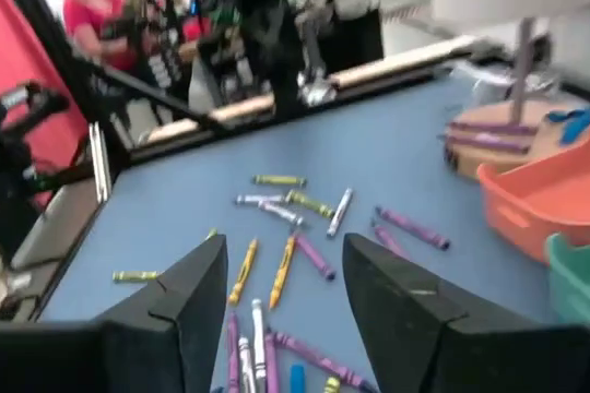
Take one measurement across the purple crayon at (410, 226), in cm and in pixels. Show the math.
Actual size: about 8.7 cm
Edges: (374, 209), (450, 246)
Size in pixels = sqrt((450 - 374)^2 + (246 - 209)^2) = 85 px
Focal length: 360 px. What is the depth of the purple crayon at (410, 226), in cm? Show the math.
Depth = focal length * actual size / size in pixels = 360 * 8.7 / 85 = 36.8 cm
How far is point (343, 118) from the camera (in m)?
0.620
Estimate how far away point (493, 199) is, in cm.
30.4
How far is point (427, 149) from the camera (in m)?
0.463
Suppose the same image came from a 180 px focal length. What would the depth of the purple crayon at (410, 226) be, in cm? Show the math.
Depth = focal length * actual size / size in pixels = 180 * 8.7 / 85 = 18.4 cm
